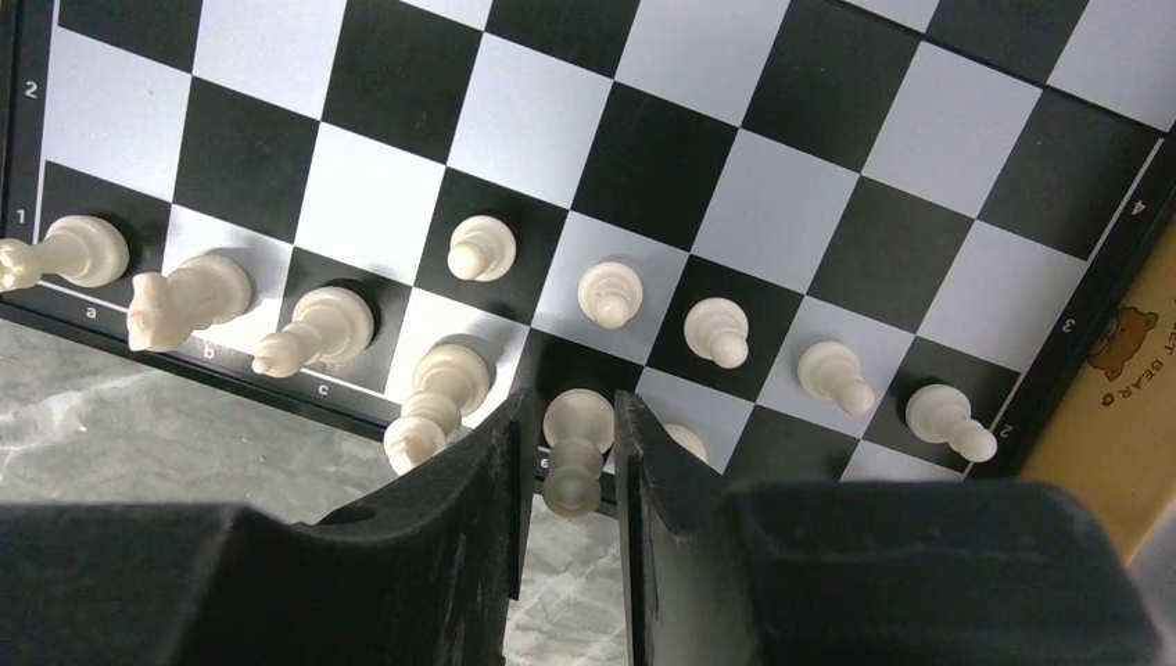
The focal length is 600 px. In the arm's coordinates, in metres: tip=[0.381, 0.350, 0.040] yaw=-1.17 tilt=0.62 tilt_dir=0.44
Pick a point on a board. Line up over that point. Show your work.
Board: at (875, 167)
Going straight down, the gripper lands at: (576, 403)
Offset right in the picture ≈ 0.072 m
Offset up in the picture ≈ 0.057 m
Picture right, in the arm's axes = (cos(yaw), sin(yaw)) = (cos(-1.17), sin(-1.17)) = (0.390, -0.921)
Picture up, in the arm's axes = (-sin(yaw), cos(yaw)) = (0.921, 0.390)
Move = offset right × picture right + offset up × picture up = 0.072 × (0.390, -0.921) + 0.057 × (0.921, 0.390) = (0.081, -0.044) m
New position = tip + move = (0.381, 0.350) + (0.081, -0.044) = (0.462, 0.306) m
Length of the move = √(0.081² + (-0.044)²) = 0.092 m
Lined up already (within 0.02 m)? 0.092 ≥ 0.02, so no
